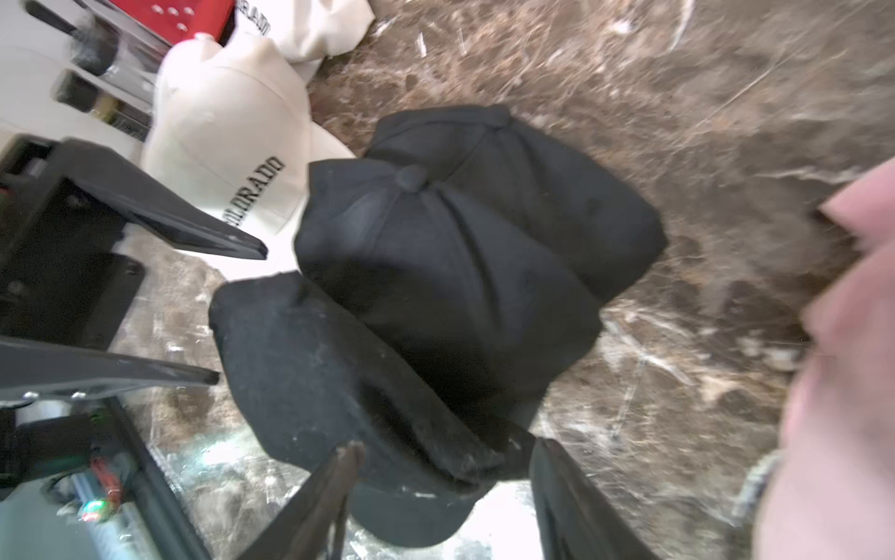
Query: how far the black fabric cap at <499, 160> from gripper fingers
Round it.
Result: The straight-line distance between the gripper tips and the black fabric cap at <499, 160> is 5 in.
